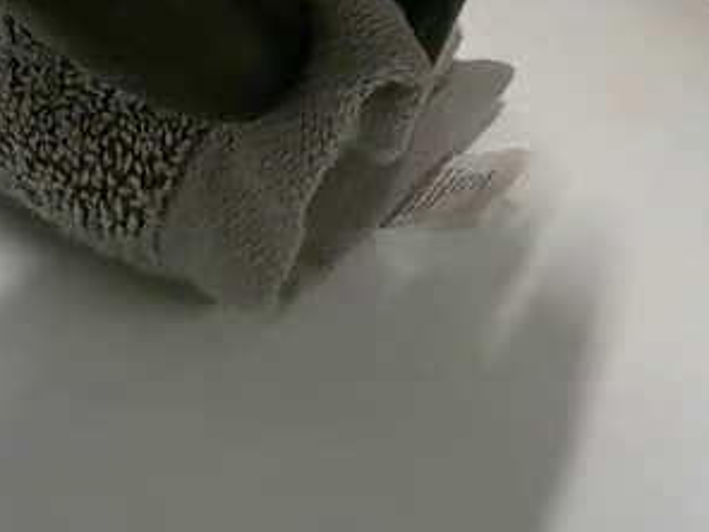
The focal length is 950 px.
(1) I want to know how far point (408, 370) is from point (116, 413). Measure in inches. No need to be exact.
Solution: About 2in.
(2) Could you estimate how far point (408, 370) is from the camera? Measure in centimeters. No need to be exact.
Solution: About 19cm.
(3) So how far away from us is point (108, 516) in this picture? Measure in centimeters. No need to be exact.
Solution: About 14cm.
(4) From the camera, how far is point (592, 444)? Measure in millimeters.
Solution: About 195mm.
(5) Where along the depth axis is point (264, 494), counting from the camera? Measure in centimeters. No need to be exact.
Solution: About 15cm.
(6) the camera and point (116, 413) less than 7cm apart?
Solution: No.
